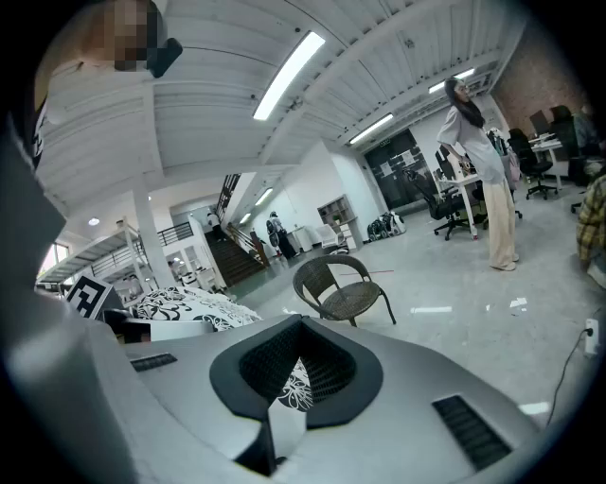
1. How far away does the point at (x=258, y=179) sit from the point where this was shot? (in metres) Reply in plain English.
It's 3.44 meters away.
2. Which one is closer to the lens, the point at (x=396, y=261) or the point at (x=414, y=157), in this image? Reply in plain English.
Looks like the point at (x=396, y=261).
3. What's the distance between the point at (x=396, y=261) and the point at (x=421, y=263)? (in metres) Reply in plain English.
Looks like 0.39 meters.
4. Which is nearer in depth, the point at (x=419, y=183) or the point at (x=180, y=248)? Reply in plain English.
The point at (x=419, y=183).
5. I want to know how far the point at (x=421, y=263) is from the camera. (in metres) Reply in plain English.
Close to 1.40 meters.
6. How far off is the point at (x=342, y=226) from whoever took this picture? (in metres) Reply in plain English.
About 3.02 meters from the camera.
